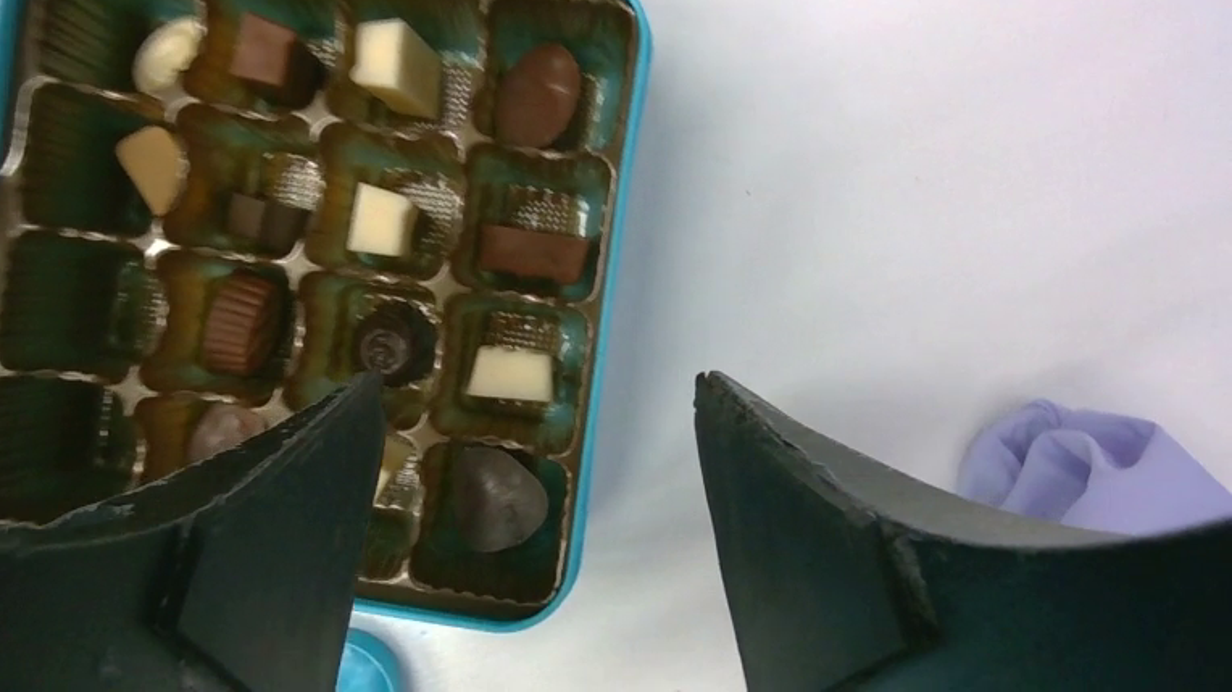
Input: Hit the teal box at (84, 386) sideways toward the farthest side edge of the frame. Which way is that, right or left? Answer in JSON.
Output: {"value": "right"}
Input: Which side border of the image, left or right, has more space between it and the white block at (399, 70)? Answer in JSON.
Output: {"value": "right"}
